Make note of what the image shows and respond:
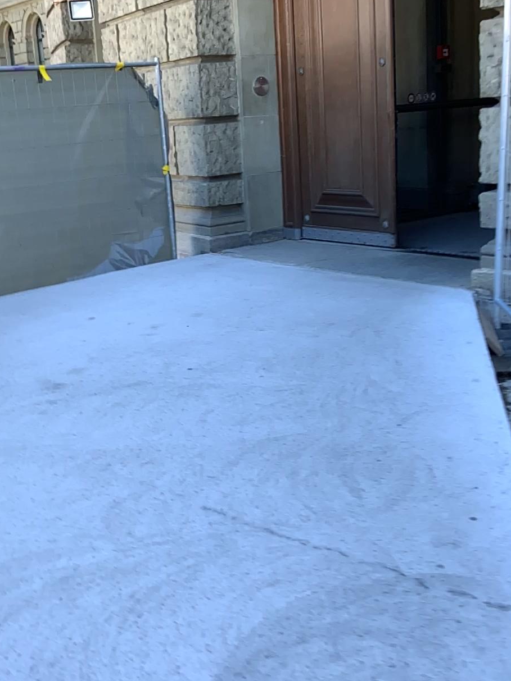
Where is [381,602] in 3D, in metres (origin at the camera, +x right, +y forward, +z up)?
(0.36, 2.63, -0.75)

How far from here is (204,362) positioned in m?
4.81

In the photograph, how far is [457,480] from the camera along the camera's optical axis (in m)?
3.32

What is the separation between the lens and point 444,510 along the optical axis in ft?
10.2

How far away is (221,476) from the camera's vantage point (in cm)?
347

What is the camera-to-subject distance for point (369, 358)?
4655mm

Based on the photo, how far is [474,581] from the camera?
270 cm

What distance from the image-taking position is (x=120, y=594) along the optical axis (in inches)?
108

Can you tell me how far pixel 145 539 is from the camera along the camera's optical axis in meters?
3.04

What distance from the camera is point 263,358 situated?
4.80 m
